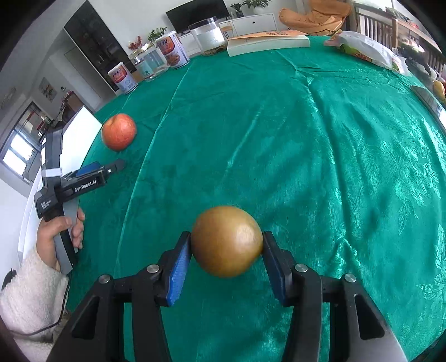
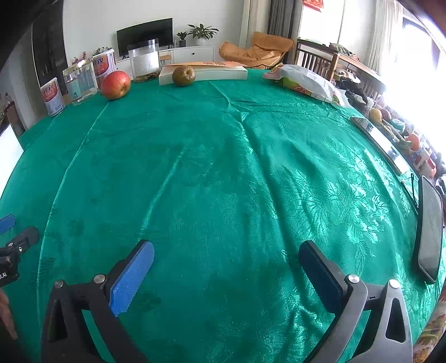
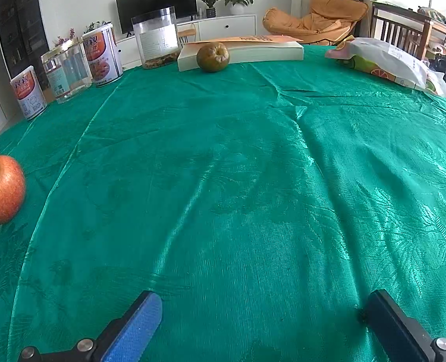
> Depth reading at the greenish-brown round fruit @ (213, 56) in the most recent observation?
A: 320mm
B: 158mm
A: 320mm
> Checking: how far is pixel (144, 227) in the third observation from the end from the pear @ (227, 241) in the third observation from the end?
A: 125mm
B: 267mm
A: 125mm
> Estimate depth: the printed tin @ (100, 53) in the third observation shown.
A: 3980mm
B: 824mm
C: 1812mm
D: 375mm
D: 375mm
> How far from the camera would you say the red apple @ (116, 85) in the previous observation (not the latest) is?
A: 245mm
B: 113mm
A: 245mm
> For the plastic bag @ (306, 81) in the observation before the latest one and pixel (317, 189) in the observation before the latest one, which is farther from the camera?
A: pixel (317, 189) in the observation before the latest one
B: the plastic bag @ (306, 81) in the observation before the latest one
B: the plastic bag @ (306, 81) in the observation before the latest one
